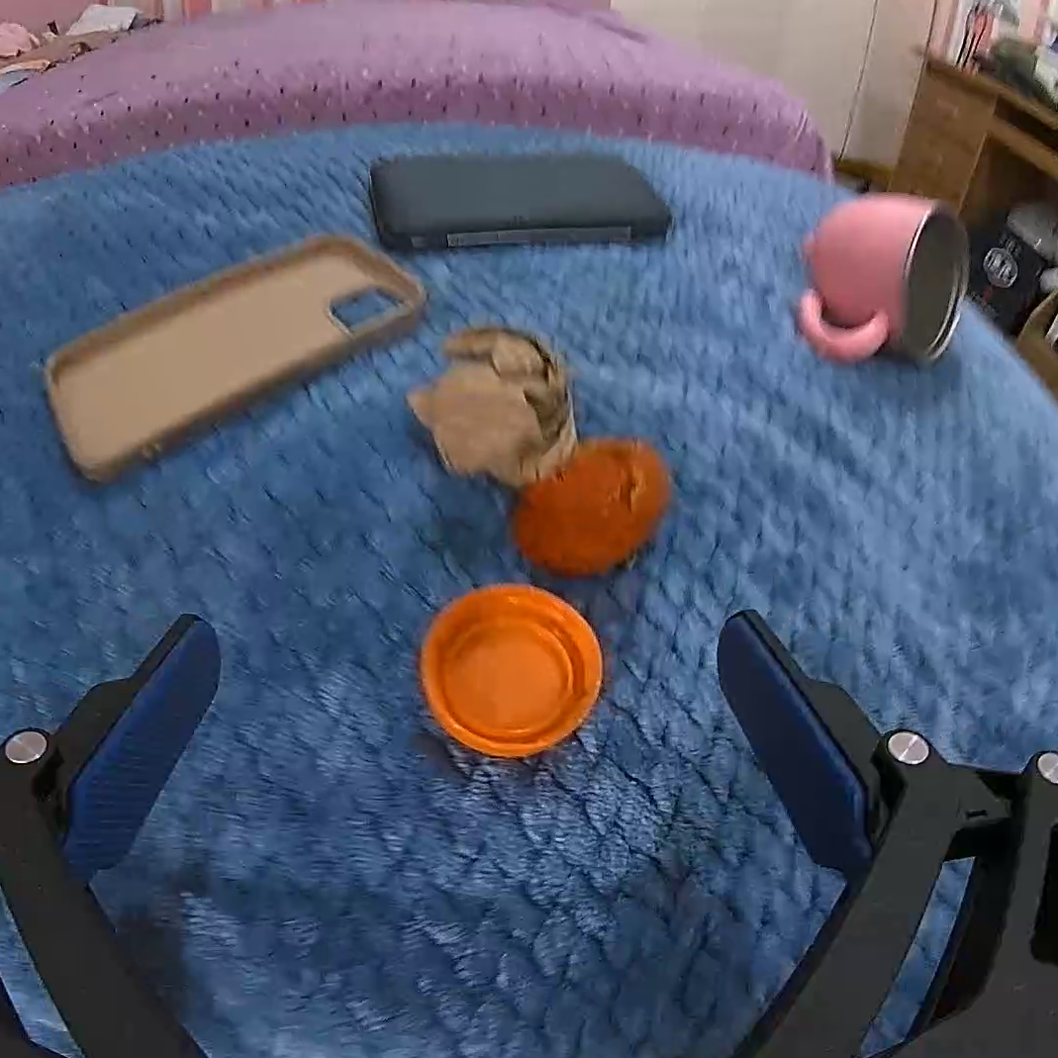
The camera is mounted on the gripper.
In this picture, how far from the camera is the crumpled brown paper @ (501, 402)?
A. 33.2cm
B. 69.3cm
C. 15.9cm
C

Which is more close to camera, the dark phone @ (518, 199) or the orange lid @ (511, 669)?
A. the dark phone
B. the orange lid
B

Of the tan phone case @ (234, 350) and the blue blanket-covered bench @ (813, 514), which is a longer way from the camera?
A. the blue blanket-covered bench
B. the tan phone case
B

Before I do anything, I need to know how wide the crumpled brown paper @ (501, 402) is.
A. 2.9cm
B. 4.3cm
B

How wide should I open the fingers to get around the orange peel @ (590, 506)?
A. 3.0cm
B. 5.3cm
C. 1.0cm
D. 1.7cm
A

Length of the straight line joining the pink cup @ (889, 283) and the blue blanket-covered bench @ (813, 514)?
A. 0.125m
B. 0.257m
A

